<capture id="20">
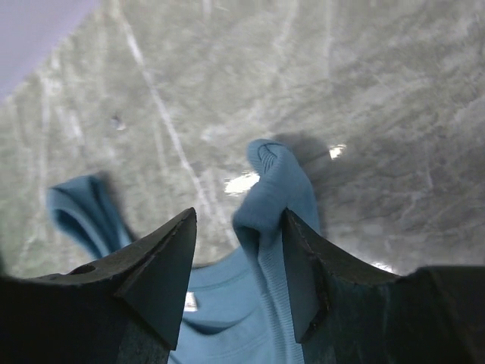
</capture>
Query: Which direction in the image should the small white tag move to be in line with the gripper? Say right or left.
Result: Right.
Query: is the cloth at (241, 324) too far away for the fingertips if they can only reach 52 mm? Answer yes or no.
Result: Yes.
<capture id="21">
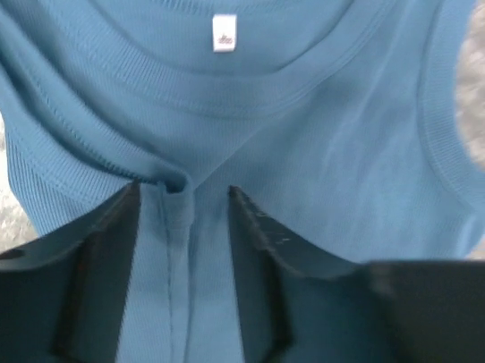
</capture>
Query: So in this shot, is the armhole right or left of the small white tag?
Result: Right.
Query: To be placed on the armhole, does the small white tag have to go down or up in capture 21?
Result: Down.
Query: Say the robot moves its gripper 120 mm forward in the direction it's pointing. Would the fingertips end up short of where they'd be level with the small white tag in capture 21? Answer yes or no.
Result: No.
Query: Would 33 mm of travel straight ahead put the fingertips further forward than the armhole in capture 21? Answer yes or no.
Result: No.
